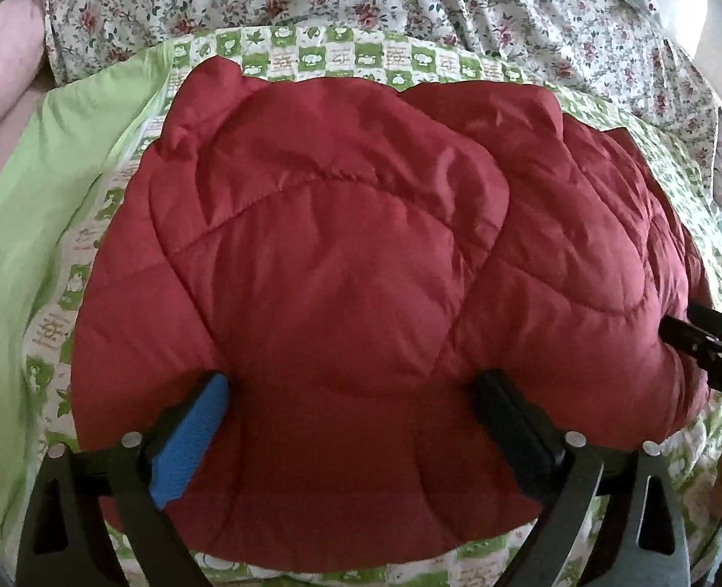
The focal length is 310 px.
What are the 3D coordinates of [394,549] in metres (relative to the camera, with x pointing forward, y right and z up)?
(0.075, 0.011, -0.082)

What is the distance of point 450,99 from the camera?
0.184 m

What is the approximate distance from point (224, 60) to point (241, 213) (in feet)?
0.459

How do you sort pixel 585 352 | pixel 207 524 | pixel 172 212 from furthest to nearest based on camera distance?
1. pixel 172 212
2. pixel 585 352
3. pixel 207 524

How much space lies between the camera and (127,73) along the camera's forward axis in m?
0.292

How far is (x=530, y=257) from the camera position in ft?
0.385

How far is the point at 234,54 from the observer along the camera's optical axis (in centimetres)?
32.3

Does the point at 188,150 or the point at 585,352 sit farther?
the point at 188,150

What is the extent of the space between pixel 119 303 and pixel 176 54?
0.448 meters

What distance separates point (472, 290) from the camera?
110mm

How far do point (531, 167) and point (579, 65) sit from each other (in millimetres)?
535

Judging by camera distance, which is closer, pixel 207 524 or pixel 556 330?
pixel 207 524

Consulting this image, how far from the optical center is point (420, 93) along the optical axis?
19.4 centimetres

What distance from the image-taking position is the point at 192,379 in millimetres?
95

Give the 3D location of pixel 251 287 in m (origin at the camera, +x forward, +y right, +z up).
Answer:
(0.103, -0.038, 0.002)

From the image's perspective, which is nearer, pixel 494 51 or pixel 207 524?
pixel 207 524

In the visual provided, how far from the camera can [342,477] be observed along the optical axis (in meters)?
0.084

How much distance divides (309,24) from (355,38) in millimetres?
74

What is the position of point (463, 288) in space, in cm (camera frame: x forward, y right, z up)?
(11.0, 3.7, 0.2)

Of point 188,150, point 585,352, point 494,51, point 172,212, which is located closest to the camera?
point 585,352

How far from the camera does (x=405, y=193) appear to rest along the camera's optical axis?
4.99 inches

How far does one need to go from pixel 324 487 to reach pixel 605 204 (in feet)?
0.648

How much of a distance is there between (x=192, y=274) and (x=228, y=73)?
0.503 feet
